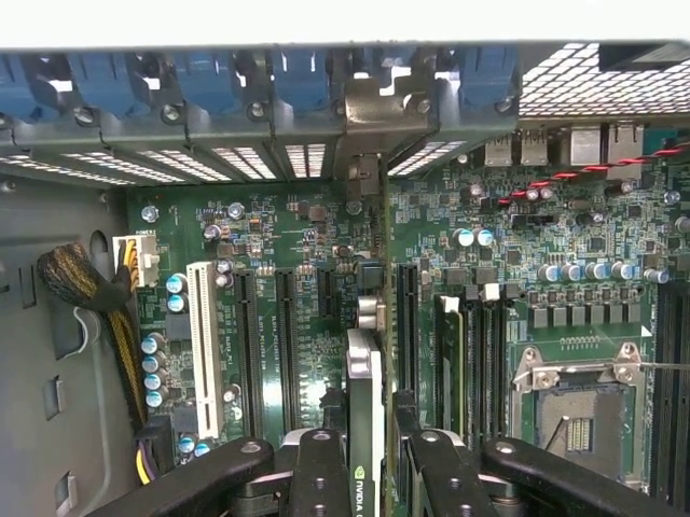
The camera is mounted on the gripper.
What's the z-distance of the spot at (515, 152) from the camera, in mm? 204 mm
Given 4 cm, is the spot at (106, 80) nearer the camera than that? Nope
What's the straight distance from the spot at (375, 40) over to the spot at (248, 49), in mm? 19 mm
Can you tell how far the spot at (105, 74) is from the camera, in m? 0.087 m
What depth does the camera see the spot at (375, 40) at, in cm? 6.4 cm
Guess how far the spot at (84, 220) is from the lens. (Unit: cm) 18.0 cm
